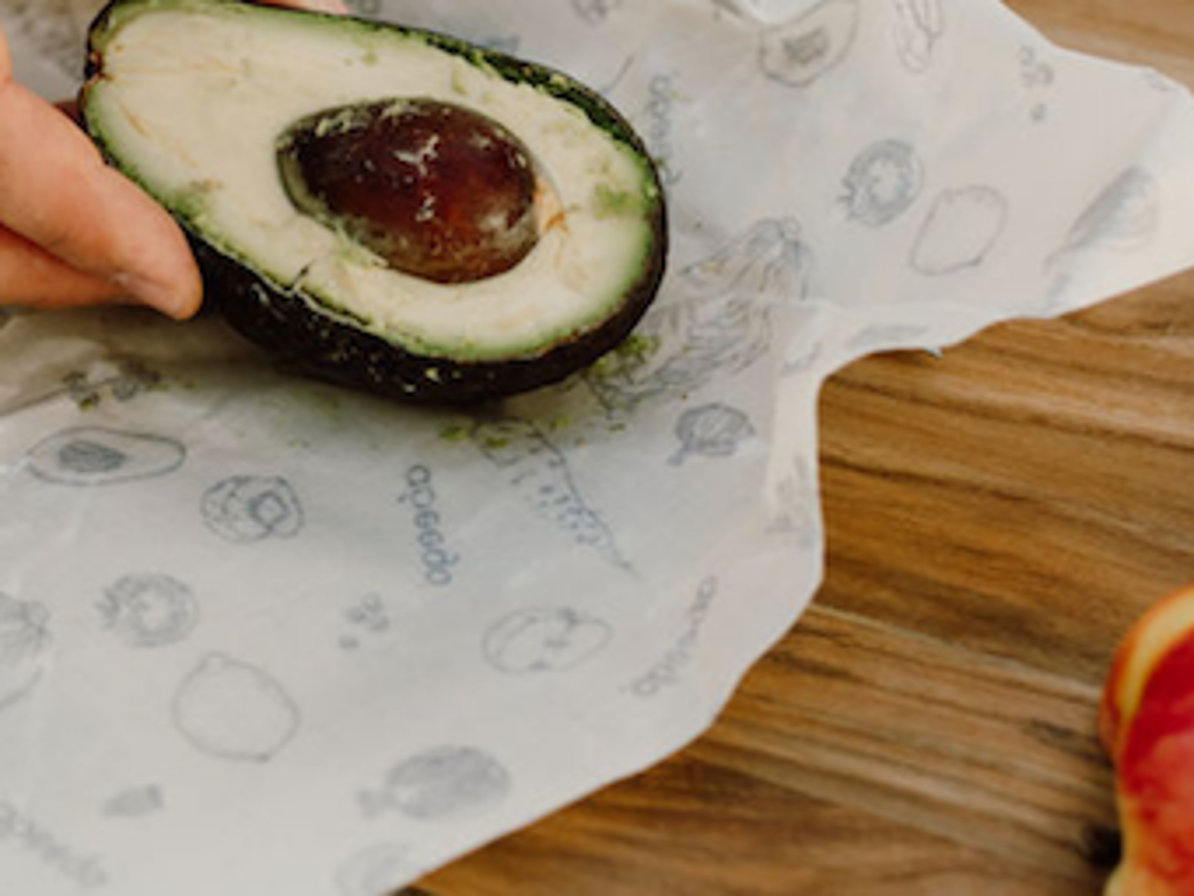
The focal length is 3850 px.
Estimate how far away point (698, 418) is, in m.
0.67
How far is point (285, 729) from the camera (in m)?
0.61
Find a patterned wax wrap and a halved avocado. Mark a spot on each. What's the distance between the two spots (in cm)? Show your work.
Patterned wax wrap: pixel (292, 530), depth ≈ 65.2 cm
Halved avocado: pixel (383, 190), depth ≈ 67.4 cm
Gap across the image ≈ 6.0 cm
Depth gap = 67.4 - 65.2 = 2.2 cm
Straight-line distance = √(gap across the image² + depth gap²) = √(6.0² + 2.2²) = 6.4 cm
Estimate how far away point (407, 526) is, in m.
0.66
